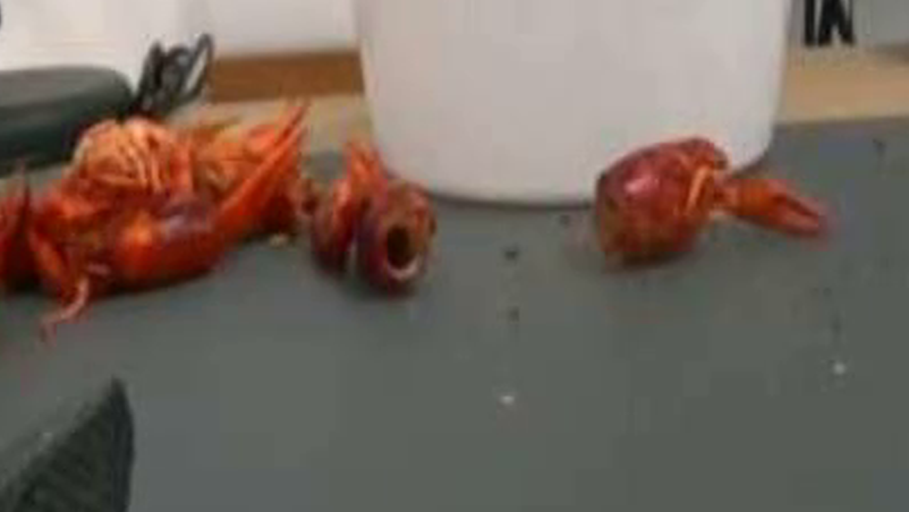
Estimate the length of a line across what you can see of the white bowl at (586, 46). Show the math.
Physical size ~ 18.4 cm
Edges: (362, 59), (790, 36)
Size in the image = sqrt((790 - 362)**2 + (59 - 36)**2) = 429 px
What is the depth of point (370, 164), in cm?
43.5
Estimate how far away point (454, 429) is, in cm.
28.8
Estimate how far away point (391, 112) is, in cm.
48.1
